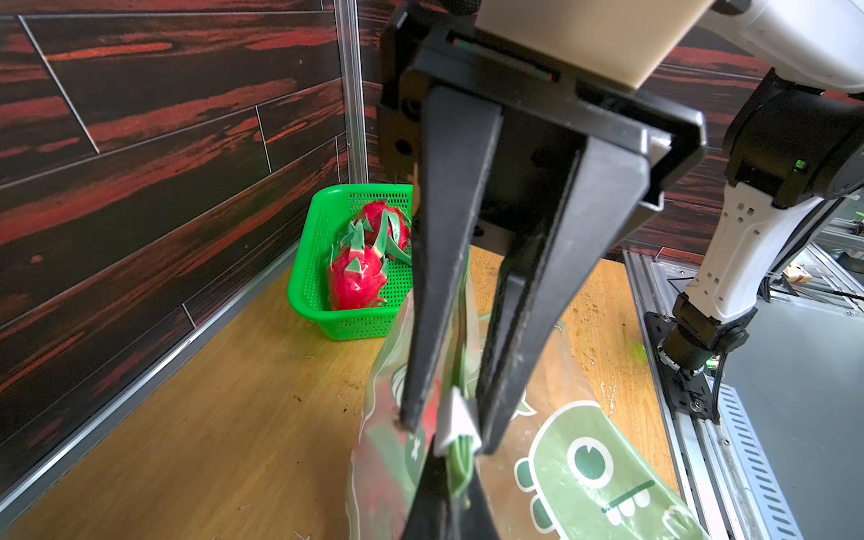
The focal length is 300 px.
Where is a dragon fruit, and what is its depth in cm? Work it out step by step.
Position in the image: (358, 267)
Endpoints: (328, 267), (387, 263)
Size in the image = √((387 - 328)² + (267 - 263)²) = 59 px
Real size ≈ 9.6 cm
Depth = focal length × real size / size in the image = 300 × 9.6 / 59 = 48.8 cm
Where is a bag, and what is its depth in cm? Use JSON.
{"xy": [568, 480], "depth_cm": 30.5}
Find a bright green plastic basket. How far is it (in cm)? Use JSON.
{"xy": [337, 203], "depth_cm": 65.6}
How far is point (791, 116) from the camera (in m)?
0.282
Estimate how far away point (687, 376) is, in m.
0.486
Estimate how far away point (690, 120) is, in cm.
9.4
